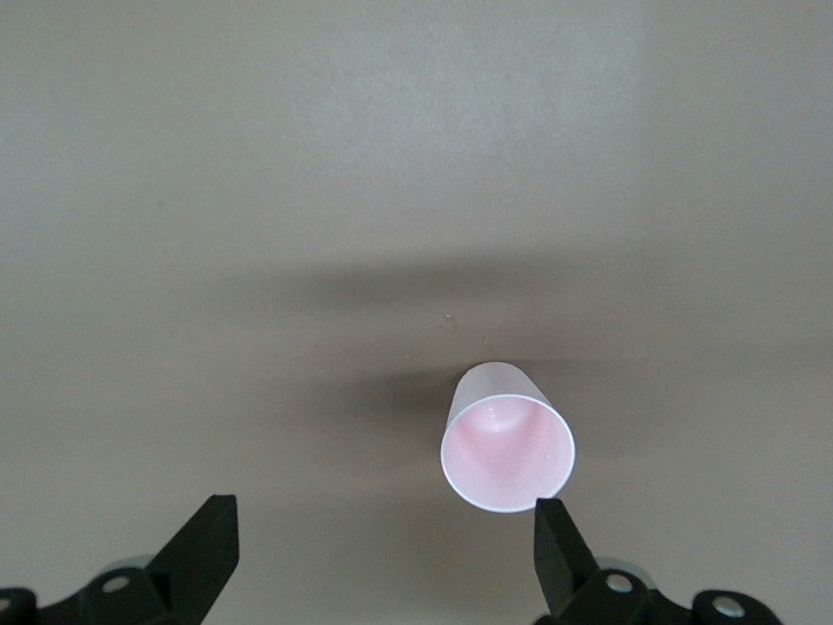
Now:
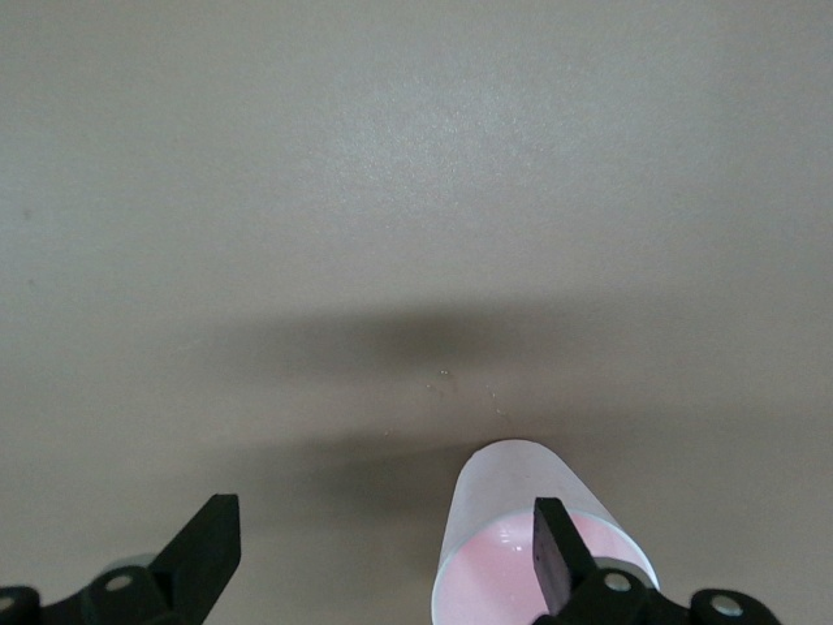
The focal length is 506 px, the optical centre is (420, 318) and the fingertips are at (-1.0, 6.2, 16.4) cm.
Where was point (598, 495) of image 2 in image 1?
[554, 400]
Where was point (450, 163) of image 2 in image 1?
[442, 142]
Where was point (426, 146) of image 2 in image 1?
[421, 128]
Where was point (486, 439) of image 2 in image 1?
[475, 361]
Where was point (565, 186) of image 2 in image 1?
[533, 163]
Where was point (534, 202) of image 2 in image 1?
[509, 175]
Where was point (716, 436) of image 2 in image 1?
[644, 357]
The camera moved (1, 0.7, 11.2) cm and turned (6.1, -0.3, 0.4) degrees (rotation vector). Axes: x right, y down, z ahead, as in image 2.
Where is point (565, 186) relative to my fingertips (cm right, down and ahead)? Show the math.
In image 1: (533, 163)
Lens distortion: small
Corrected for the turn = (533, 163) rotated by (-6.1, 0.3, -0.4) degrees = (532, 219)
Shift in x = 532 - 565 = -33 px
Pixels from centre = 532 - 420 = 112 px
Depth = (focal length * move right - pixels from centre * move ahead) / shift = (506 * 1 - 112 * 11.2) / (-33) = (506 - 1254.4) / (-33) = -748.4 / (-33) = 22.7 cm
Right of the camera = (x - centre x) * depth / focal length = (565 - 420) * 22.7 / 506 = 6.5 cm
Down from the camera = (y - centre y) * depth / focal length = (186 - 318) * 22.7 / 506 = -5.9 cm
Offset = (right, down, depth) - fingertips = (6.5, -5.9, 22.7) - (-1.0, 6.2, 16.4) = (7.5, -12.1, 6.3) cm
Would closing now pinch that exact spot? no
